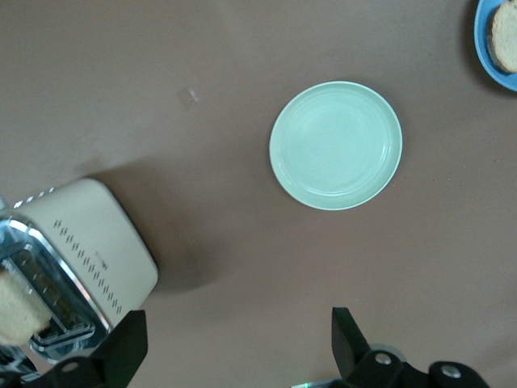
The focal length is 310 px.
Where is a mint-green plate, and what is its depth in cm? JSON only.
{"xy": [336, 141], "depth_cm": 49.4}
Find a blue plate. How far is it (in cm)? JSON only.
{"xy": [505, 77], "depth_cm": 42.7}
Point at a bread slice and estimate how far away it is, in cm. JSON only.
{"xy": [26, 315], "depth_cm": 45.4}
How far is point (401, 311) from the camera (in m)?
0.60
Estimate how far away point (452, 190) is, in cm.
50.4
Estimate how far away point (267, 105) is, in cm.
49.1
